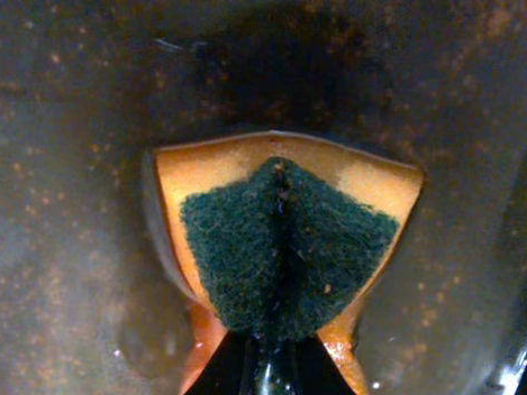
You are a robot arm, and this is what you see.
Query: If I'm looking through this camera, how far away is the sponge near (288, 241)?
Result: 76 mm
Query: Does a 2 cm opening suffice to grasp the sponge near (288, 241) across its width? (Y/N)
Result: N
